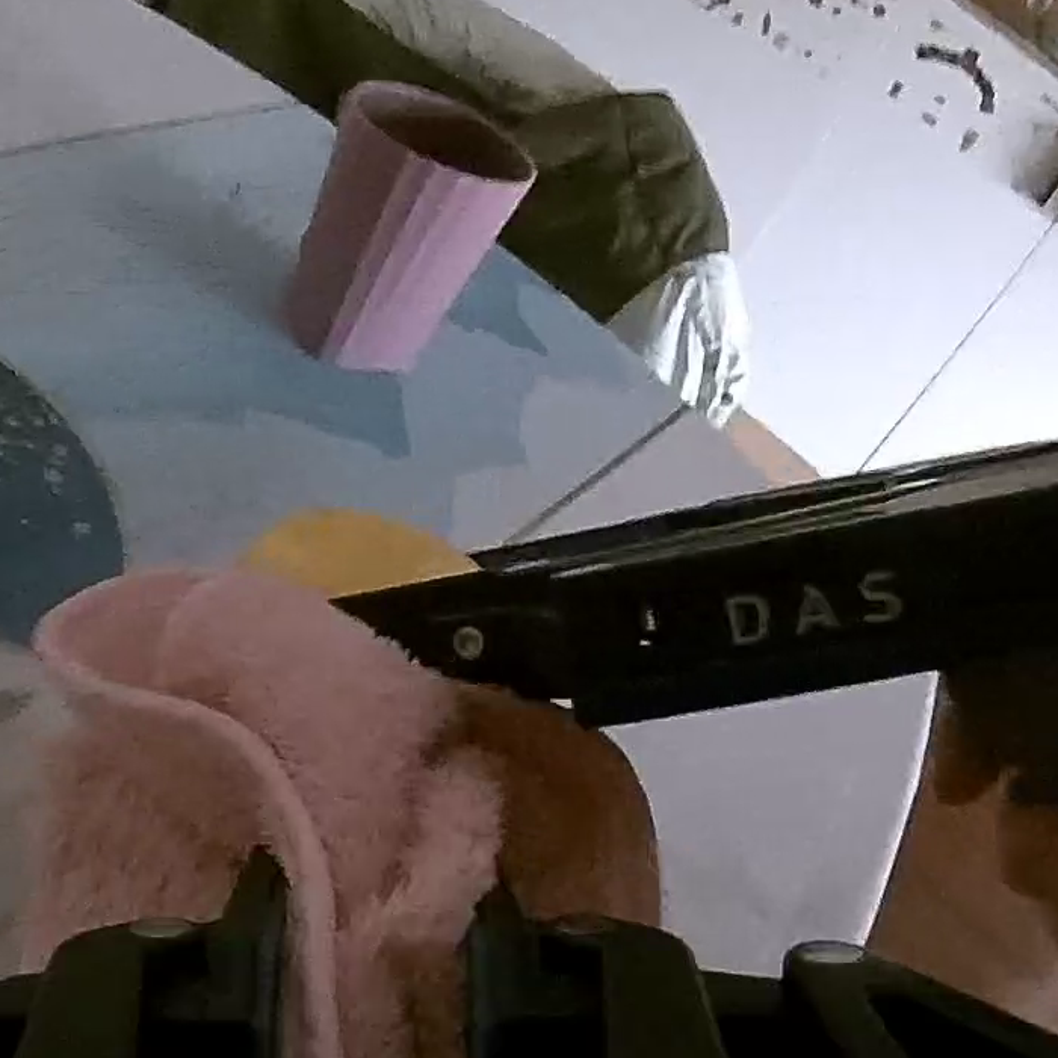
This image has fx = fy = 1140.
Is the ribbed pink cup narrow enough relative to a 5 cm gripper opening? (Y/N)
N
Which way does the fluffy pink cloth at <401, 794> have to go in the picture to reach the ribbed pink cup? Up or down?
up
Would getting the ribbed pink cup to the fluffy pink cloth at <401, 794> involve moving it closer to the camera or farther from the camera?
closer
